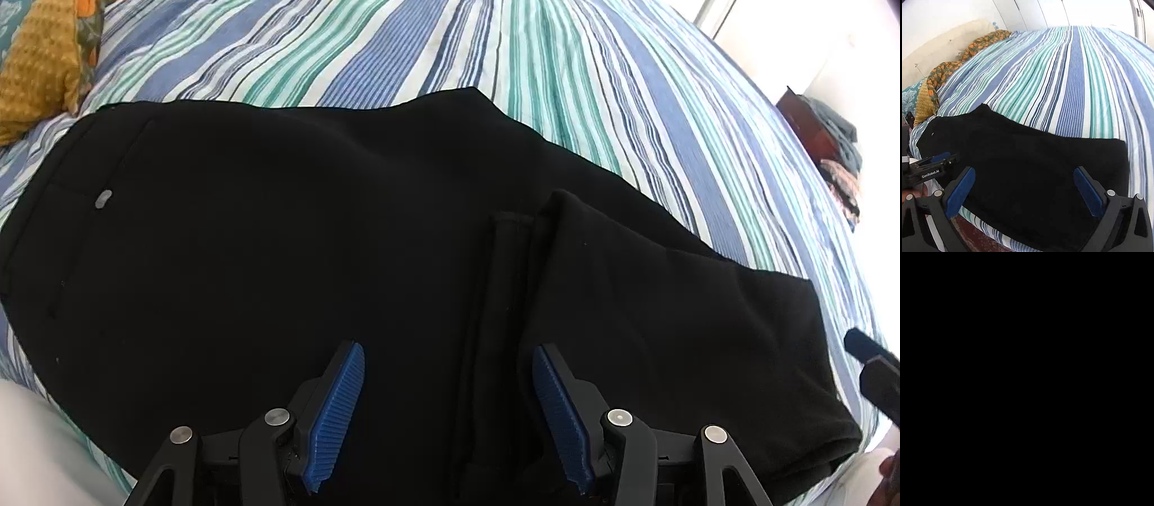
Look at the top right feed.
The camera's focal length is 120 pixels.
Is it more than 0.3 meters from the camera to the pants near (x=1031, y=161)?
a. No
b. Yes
a.
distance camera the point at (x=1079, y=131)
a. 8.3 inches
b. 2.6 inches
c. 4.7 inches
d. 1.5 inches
a.
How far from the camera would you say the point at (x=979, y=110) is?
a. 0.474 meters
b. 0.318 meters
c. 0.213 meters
b.
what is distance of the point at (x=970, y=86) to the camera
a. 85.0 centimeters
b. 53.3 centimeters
b.
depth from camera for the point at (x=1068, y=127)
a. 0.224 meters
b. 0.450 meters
a.
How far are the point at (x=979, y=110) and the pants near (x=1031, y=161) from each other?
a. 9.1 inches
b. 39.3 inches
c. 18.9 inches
a.
